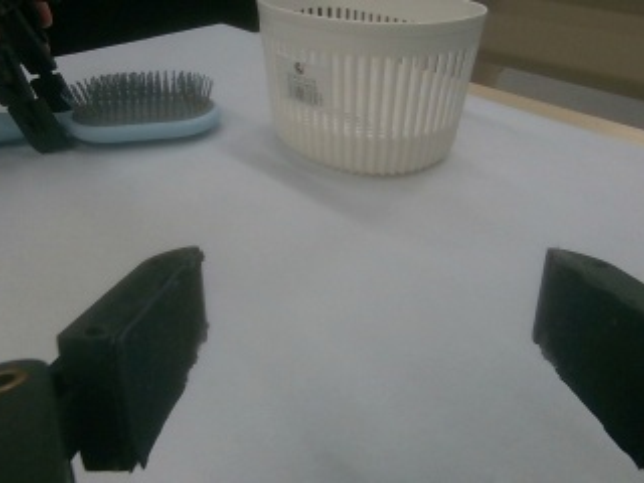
What's the depth of point (222, 284) in this frame? A rough figure will do. 23 centimetres
Tell me the distance from the viewpoint to point (61, 234). A rough figure will do. 26 centimetres
What's nearer the camera in this picture, point (91, 182) or point (401, 45)? point (401, 45)
What distance separates point (312, 258) from the camera? A rough figure will do. 24 centimetres
Camera-to-point (379, 180) range? A rough figure will do. 31 centimetres
What depth does the camera see point (125, 433) at? A rough figure will do. 6 centimetres
